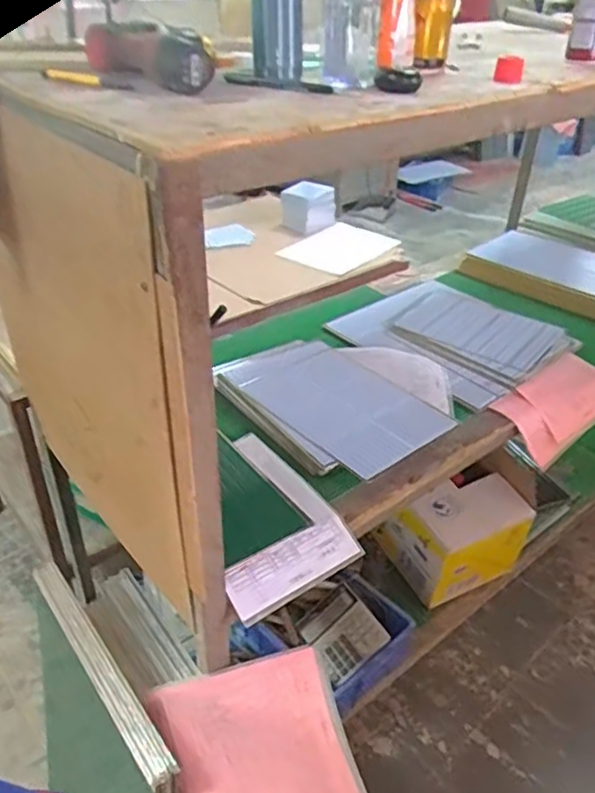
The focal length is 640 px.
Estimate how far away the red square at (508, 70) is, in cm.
81.6
